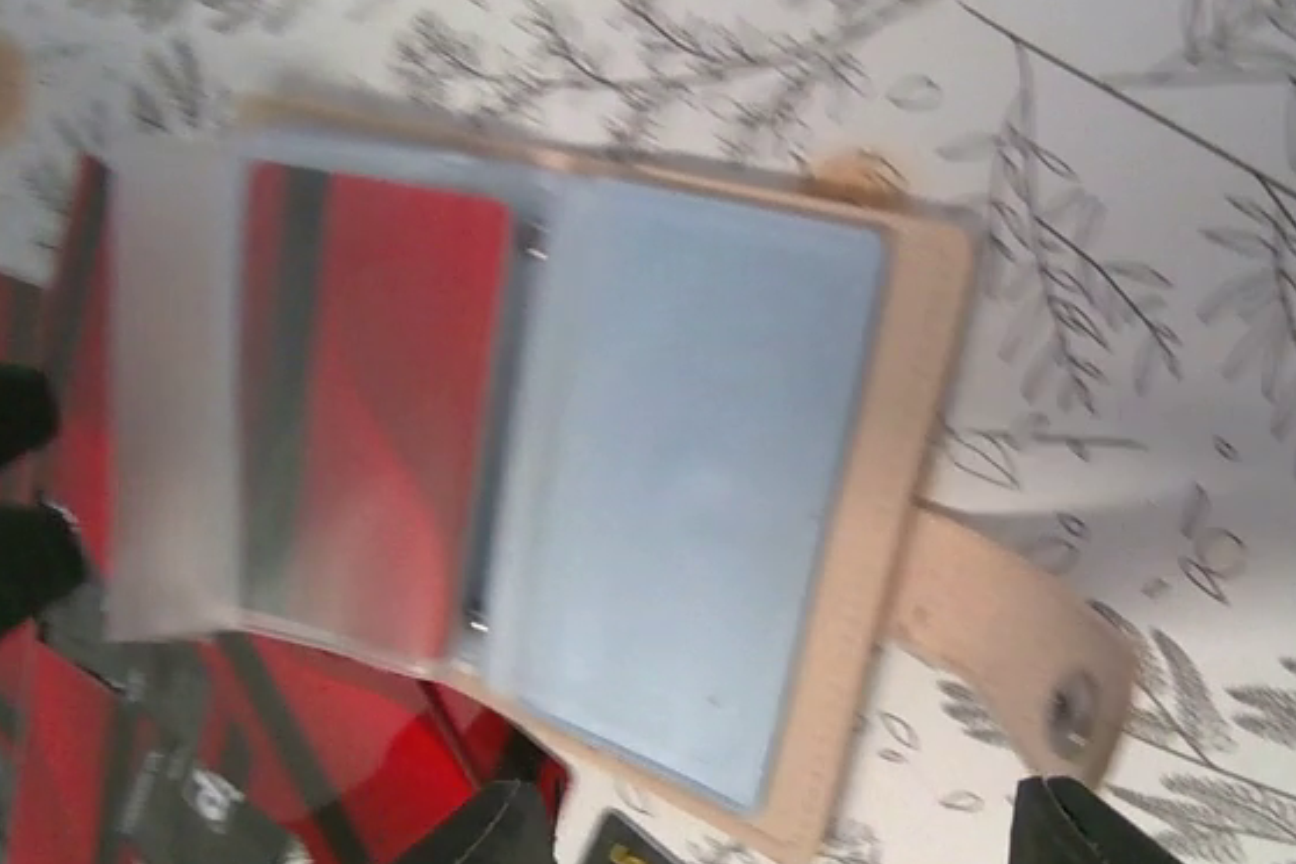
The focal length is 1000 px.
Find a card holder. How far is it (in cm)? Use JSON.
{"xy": [697, 551], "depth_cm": 16.3}
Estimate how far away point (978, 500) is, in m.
0.148
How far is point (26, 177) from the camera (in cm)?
25.5
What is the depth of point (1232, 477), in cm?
13.2
